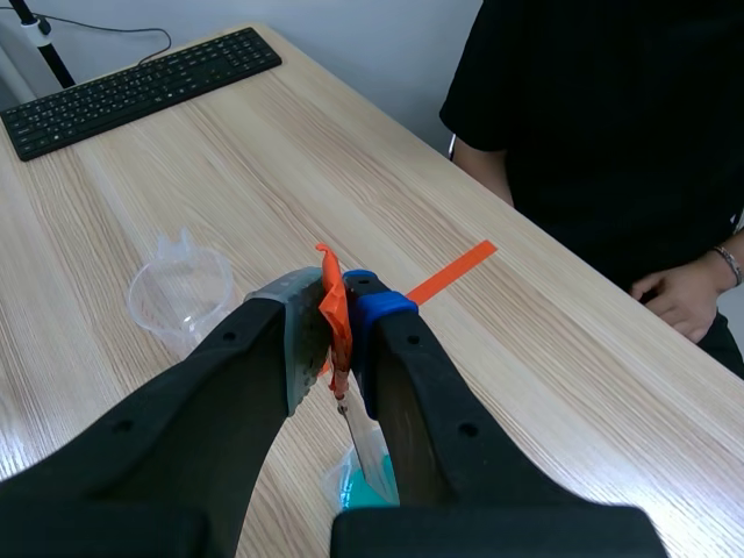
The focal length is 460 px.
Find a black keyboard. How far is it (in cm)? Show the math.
Position in the image: (44, 124)
Opposite edges: (11, 137), (265, 43)
Span in pixels = √((265 - 11)² + (137 - 43)²) = 271 px
Physical span ≈ 41.6 cm
Distance from the camera = focal length × physical span / span in pixels = 460 × 41.6 / 271 = 70.6 cm
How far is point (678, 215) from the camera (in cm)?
57.7
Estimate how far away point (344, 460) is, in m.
0.41
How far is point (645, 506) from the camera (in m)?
0.38
